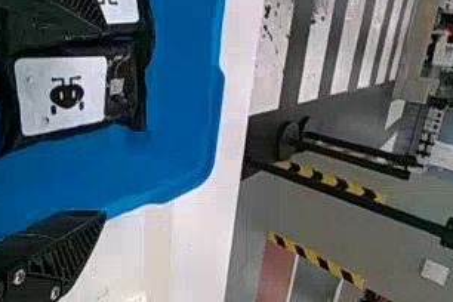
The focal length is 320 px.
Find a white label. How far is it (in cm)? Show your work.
Position in the image: (61, 83)
Edge pixels: (18, 97), (104, 95)
Size in the image = √((104 − 18)² + (97 − 95)²) = 86 px
Actual size ≈ 6.1 cm
Distance from the camera = focal length × actual size ÷ size in the image = 320 × 6.1 ÷ 86 = 22.7 cm
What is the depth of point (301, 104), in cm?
263.2
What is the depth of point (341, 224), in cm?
232.0
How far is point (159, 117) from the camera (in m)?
0.35
